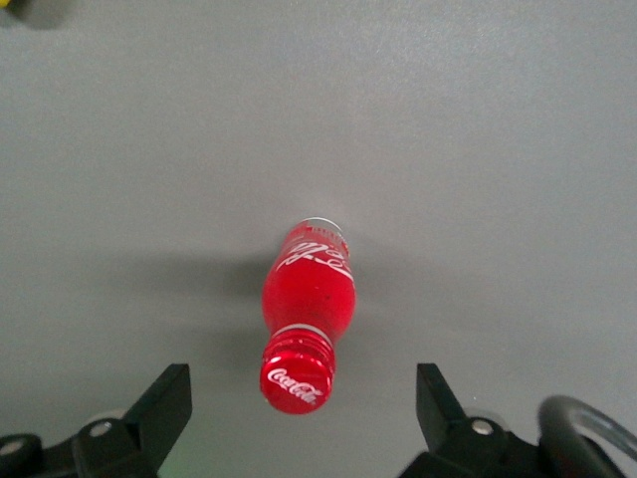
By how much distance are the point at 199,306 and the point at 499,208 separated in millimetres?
260

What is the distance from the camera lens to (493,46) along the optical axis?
0.280 meters

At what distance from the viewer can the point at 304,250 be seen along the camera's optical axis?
18.9 cm

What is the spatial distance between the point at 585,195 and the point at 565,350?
0.450ft

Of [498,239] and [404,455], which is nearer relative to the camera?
[498,239]

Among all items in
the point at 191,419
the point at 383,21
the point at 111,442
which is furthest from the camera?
the point at 191,419

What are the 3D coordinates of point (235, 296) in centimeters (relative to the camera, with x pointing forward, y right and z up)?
(32.3, -7.4, -4.8)

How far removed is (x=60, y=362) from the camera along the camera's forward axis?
0.337 m

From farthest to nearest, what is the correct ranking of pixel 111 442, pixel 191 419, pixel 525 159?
pixel 191 419, pixel 525 159, pixel 111 442

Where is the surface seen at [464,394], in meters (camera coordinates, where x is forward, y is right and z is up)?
(0.347, 0.128, -0.141)

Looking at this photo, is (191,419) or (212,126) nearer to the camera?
(212,126)

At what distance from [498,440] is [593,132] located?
29.6 cm

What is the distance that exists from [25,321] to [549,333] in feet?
1.495

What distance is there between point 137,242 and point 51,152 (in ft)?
0.307

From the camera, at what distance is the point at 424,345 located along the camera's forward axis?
33.5 cm

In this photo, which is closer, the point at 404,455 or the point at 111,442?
the point at 111,442

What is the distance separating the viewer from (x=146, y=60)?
28.1cm

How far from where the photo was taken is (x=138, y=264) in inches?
12.45

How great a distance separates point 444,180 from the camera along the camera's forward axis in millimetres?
303

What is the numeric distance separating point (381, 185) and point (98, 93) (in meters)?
0.226

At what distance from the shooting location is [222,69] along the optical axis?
283 millimetres

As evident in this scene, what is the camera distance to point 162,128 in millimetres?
292

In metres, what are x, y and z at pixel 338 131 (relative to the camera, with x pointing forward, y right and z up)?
(0.294, 0.012, 0.082)
